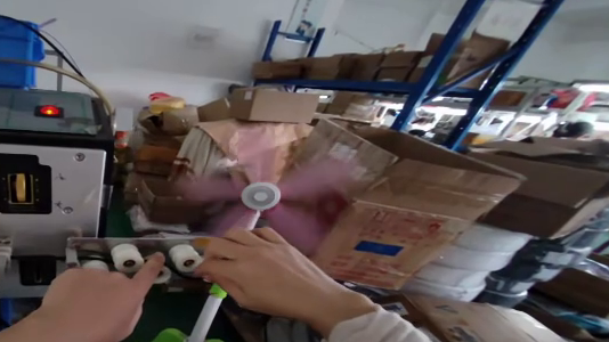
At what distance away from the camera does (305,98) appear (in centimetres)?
242.4

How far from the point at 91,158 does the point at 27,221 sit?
11.2cm

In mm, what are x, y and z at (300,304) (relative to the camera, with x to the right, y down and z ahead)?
(3, 142, 302)

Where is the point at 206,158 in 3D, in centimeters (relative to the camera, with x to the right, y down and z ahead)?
(-54.0, -12.3, 219.6)

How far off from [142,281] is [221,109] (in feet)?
9.549

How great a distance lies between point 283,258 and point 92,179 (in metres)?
0.206

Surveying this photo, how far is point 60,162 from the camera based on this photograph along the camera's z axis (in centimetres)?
29.5

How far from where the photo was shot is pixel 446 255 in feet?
4.525

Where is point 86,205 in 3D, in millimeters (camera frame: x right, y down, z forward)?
(-208, 37, 322)

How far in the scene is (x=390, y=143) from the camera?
1529mm

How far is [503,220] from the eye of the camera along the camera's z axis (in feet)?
4.567

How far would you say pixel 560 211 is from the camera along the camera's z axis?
1.336 m

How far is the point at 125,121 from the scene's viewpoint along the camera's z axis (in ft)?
9.956

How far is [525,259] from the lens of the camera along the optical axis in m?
1.775

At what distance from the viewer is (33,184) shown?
0.284 meters
